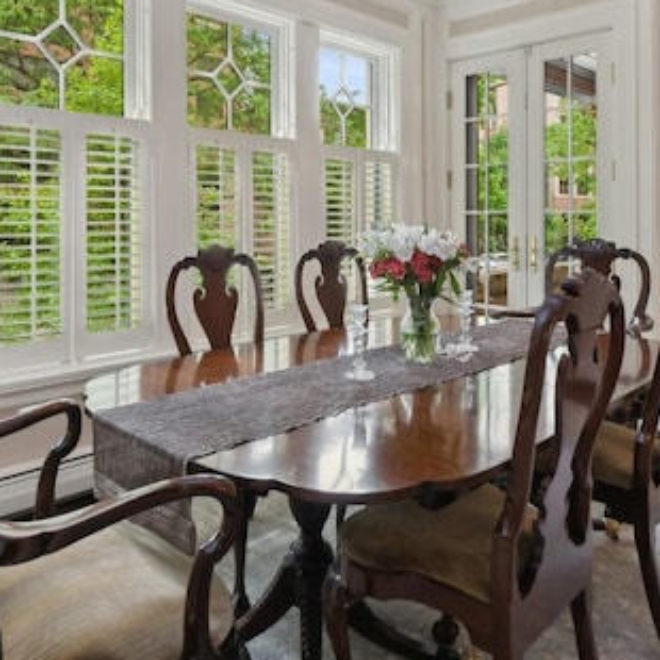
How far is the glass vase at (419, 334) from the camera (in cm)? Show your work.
Edges: (419, 297), (419, 363)
Actual size ≈ 21.6 cm
Size in pixels = 363 - 297 = 66 px
Focal length ≈ 660 px
Depth = focal length × actual size / size in pixels = 660 × 21.6 / 66 = 216.0 cm
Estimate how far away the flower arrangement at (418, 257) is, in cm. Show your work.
Edges: (358, 248), (466, 248)
Actual size ≈ 34.1 cm
Size in pixels = 466 - 358 = 108 px
Depth = focal length × actual size / size in pixels = 660 × 34.1 / 108 = 208.4 cm
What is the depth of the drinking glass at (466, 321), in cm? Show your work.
Edges: (463, 289), (468, 355)
Actual size ≈ 23.9 cm
Size in pixels = √((468 - 463)² + (355 - 289)²) = 66 px
Depth = focal length × actual size / size in pixels = 660 × 23.9 / 66 = 239.0 cm
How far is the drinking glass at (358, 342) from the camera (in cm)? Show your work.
Edges: (360, 303), (360, 381)
Actual size ≈ 24.8 cm
Size in pixels = 381 - 303 = 78 px
Depth = focal length × actual size / size in pixels = 660 × 24.8 / 78 = 209.8 cm
